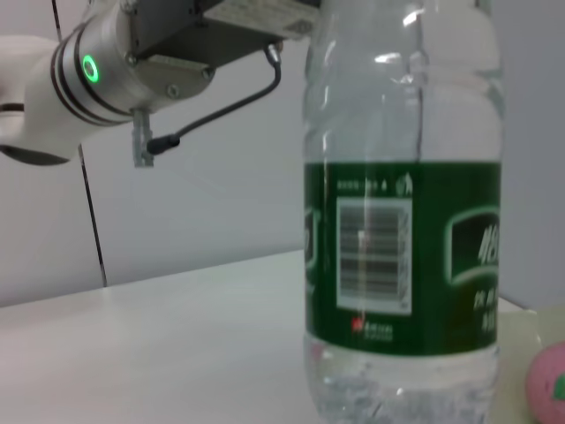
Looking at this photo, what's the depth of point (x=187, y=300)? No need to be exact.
64 centimetres.
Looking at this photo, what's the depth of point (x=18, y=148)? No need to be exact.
35 centimetres.
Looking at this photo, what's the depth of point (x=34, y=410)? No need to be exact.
44 centimetres.
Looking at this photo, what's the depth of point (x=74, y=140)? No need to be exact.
31 centimetres.
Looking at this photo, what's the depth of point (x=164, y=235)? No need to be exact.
75 centimetres.
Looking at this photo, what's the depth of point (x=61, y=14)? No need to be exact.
64 centimetres.
